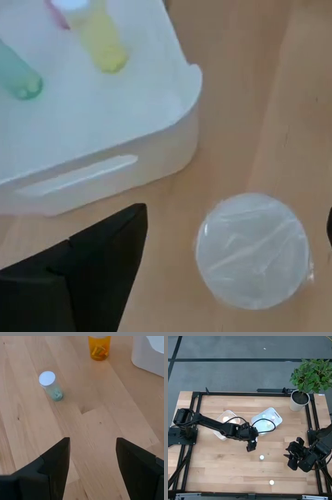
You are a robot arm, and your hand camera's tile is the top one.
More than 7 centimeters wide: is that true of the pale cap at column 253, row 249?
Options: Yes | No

No

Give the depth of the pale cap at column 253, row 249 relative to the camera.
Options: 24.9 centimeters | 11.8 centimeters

11.8 centimeters

